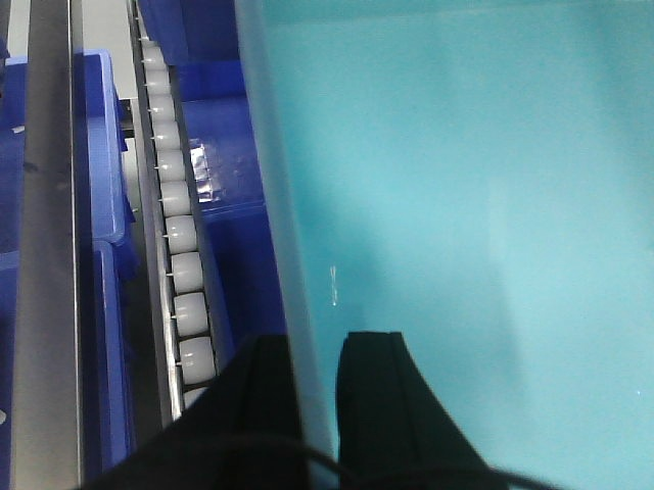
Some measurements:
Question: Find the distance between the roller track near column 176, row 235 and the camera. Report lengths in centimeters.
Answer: It's roughly 43.1 cm from the lens.

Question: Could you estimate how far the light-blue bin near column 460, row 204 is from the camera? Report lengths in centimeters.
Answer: Its depth is about 20.3 cm.

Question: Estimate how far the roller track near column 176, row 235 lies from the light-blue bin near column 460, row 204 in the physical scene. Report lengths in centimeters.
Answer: 28.9 cm or so.

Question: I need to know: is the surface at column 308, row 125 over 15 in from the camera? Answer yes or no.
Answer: No.

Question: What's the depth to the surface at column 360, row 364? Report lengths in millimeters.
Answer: Roughly 95 mm from the viewpoint.

